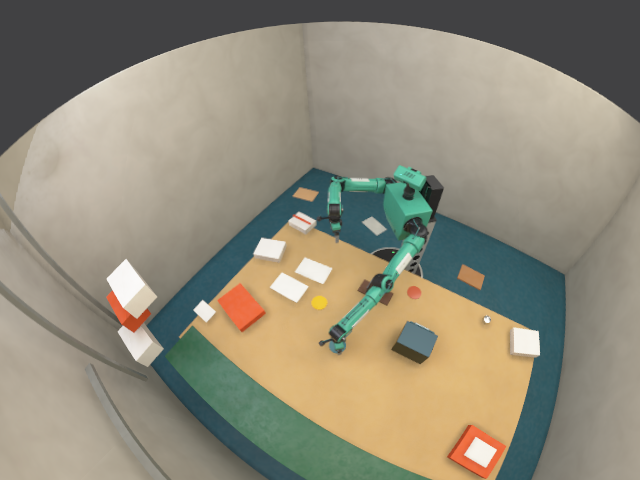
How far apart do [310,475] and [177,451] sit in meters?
0.75

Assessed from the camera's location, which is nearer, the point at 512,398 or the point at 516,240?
the point at 512,398

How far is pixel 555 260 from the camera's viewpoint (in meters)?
2.29

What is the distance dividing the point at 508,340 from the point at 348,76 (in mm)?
2997

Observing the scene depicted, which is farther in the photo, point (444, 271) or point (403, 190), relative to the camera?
point (444, 271)

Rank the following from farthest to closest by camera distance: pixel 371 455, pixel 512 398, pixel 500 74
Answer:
pixel 500 74 > pixel 512 398 > pixel 371 455

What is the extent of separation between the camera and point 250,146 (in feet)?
8.57

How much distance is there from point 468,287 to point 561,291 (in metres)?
1.51

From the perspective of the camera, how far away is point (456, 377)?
117.9 centimetres

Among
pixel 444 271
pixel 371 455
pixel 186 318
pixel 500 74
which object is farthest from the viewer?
pixel 444 271

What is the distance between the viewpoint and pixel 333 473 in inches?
35.10

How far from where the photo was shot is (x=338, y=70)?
2.52 m

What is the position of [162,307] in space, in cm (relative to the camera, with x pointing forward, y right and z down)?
(235.4, -173.3, 74.3)

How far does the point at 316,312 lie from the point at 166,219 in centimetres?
163.5

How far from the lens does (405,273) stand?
1.68 metres

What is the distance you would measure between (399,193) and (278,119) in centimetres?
193.3

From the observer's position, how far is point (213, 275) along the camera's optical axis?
263.8 cm

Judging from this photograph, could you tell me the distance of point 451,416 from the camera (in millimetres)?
1031

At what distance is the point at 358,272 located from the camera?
5.624ft

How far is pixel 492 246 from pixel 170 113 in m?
3.73

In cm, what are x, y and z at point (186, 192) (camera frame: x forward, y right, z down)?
(215.0, -126.6, -45.0)

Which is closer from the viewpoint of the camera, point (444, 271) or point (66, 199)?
point (66, 199)

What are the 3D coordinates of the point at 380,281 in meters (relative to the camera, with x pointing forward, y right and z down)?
(1.301, 0.319, 0.219)
